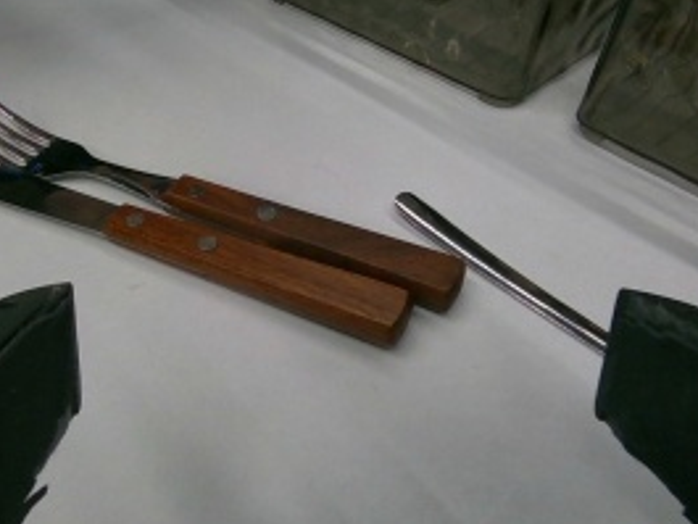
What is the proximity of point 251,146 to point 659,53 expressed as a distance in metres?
0.135

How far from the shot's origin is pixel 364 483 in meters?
0.133

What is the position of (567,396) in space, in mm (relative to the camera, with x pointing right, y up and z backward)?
(54, -34, -150)

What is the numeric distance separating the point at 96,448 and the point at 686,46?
0.200 metres

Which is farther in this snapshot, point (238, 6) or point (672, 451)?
point (238, 6)

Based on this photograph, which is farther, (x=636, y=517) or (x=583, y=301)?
(x=583, y=301)

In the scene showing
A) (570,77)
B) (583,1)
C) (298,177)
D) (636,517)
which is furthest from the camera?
(570,77)

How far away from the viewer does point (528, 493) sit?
13.4 centimetres

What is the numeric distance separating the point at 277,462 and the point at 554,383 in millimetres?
73

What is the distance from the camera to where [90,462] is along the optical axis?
0.435ft

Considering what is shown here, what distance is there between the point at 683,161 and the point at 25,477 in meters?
0.207

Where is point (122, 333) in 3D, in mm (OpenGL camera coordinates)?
(-65, -20, -157)

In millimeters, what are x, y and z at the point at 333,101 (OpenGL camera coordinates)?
(-7, 65, -233)

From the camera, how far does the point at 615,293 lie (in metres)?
0.173

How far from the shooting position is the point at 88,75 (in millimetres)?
246

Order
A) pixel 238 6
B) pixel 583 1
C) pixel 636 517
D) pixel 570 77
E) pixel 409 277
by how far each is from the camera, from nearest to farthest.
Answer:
pixel 636 517 → pixel 409 277 → pixel 583 1 → pixel 570 77 → pixel 238 6

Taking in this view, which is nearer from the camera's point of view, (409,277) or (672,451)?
(672,451)

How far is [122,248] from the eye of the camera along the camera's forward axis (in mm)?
178

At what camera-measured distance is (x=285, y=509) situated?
0.128m

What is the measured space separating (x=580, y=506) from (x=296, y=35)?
22.3cm

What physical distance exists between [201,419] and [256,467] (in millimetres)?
19

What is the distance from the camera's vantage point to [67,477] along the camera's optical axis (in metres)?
0.129

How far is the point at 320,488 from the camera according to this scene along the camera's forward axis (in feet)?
0.432
